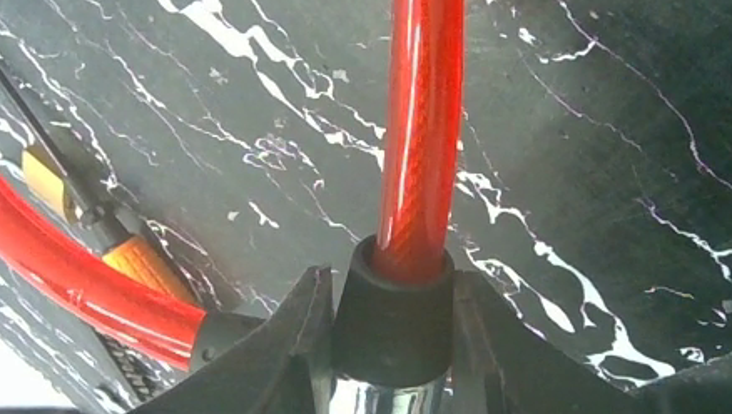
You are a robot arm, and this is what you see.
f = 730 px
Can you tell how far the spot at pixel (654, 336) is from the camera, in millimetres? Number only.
211

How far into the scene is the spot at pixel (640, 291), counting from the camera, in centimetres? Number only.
20.3

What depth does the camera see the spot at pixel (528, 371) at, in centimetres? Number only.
8.9

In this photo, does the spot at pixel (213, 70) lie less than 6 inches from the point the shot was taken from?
no

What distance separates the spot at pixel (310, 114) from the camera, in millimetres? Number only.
242

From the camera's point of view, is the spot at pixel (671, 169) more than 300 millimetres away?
no

